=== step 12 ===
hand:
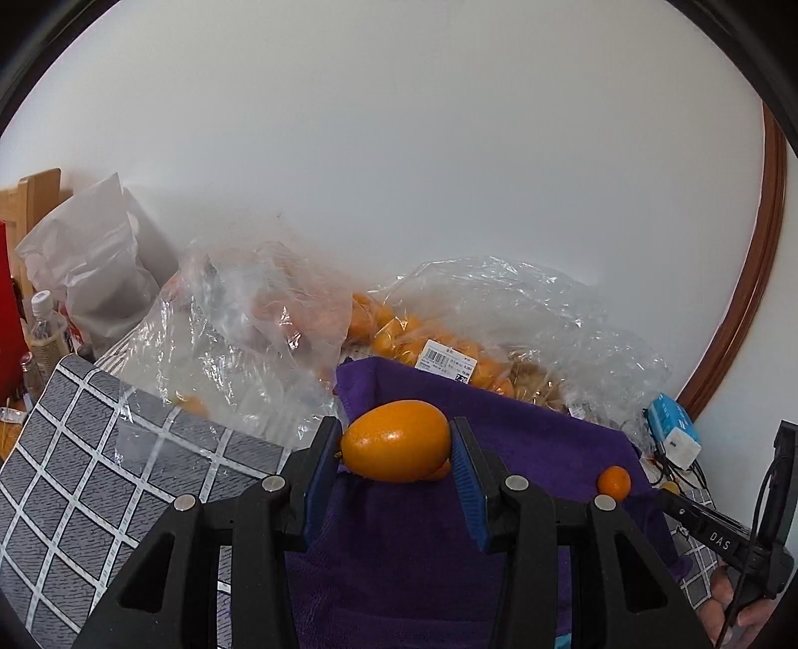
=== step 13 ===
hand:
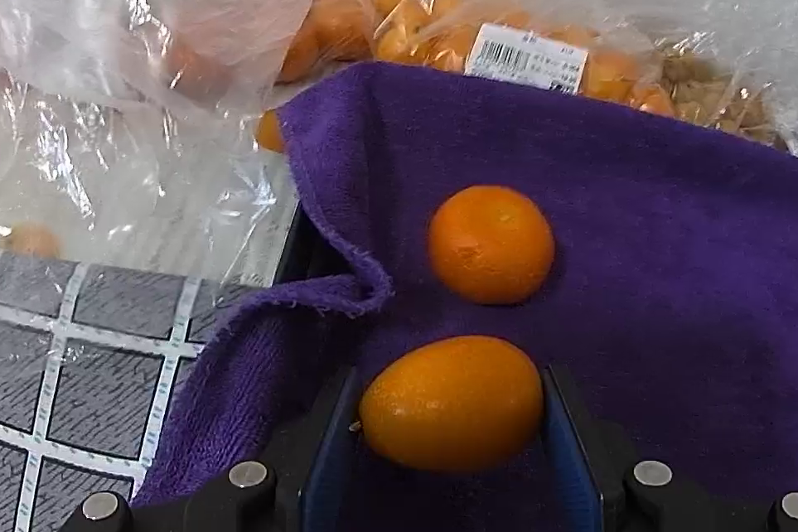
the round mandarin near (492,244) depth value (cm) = 15.2
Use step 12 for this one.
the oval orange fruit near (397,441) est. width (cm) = 4.0
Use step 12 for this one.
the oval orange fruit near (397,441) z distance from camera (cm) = 10.0
